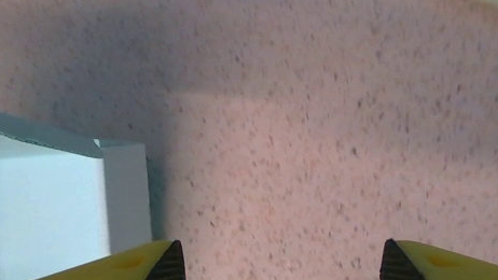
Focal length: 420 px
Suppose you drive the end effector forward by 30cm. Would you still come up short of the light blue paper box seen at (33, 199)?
No.
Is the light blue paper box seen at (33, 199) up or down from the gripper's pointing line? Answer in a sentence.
It's down in the gripper's frame.
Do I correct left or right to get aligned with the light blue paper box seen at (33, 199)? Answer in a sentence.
I'm going with left.
